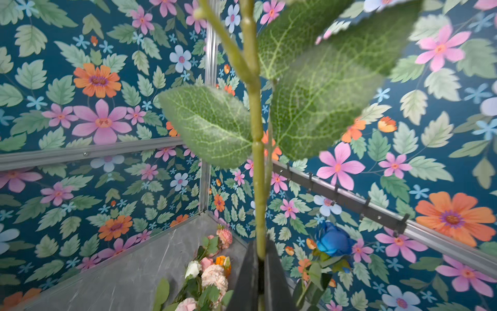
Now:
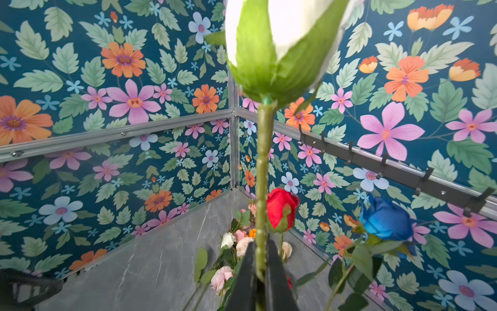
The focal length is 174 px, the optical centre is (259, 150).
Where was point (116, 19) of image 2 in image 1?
[95, 42]
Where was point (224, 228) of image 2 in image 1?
[190, 256]
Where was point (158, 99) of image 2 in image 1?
[129, 120]
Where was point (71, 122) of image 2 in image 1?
[24, 139]
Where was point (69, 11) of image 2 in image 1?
[45, 30]
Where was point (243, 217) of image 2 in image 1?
[210, 243]
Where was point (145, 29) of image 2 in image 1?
[125, 55]
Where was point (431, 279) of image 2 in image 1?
[377, 295]
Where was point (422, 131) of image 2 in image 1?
[363, 167]
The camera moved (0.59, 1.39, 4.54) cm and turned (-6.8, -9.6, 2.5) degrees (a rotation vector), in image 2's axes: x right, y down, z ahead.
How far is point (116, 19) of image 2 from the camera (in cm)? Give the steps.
Match in image 1: (95, 42)
Lens distortion: small, but non-square pixels can throw off triangulation
Estimated depth ≈ 48.0 cm
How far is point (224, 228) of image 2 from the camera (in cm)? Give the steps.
Match in image 1: (190, 256)
Lens distortion: small, but non-square pixels can throw off triangulation
Estimated depth ≈ 72.1 cm
